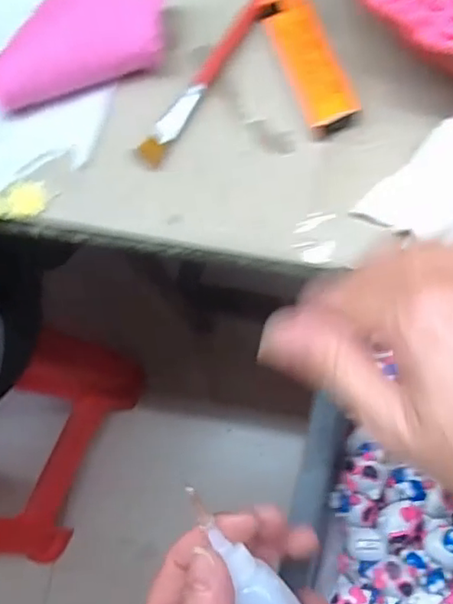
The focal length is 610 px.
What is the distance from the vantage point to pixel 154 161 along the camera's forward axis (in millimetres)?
349

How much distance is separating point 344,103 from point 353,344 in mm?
174

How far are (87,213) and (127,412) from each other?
752 mm

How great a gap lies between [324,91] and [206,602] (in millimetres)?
256

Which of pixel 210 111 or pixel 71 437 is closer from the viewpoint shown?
pixel 210 111

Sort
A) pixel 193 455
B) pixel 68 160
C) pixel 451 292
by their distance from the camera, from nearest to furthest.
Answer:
1. pixel 451 292
2. pixel 68 160
3. pixel 193 455

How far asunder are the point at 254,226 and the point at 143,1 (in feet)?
0.449

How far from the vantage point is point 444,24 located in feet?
1.110

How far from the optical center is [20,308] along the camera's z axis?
613mm

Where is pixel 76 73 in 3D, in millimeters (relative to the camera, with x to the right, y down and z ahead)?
(-81, -121, 368)

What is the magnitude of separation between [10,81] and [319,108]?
174 millimetres

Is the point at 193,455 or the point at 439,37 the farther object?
the point at 193,455

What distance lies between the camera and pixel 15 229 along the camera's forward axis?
365mm

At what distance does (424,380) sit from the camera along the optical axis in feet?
0.578

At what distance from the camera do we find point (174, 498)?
1110mm

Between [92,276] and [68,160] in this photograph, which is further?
[92,276]

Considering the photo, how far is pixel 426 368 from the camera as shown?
0.577 feet

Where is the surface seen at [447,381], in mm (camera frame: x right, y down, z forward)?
(64, 24, 172)

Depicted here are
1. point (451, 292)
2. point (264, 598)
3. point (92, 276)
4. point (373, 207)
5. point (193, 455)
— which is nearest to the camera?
point (451, 292)

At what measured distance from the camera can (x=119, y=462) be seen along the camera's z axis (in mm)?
1066

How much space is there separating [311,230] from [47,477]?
73.2 centimetres

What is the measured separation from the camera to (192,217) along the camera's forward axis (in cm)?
34.2

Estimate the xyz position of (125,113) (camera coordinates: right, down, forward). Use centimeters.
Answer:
(-5.5, -10.0, 36.4)
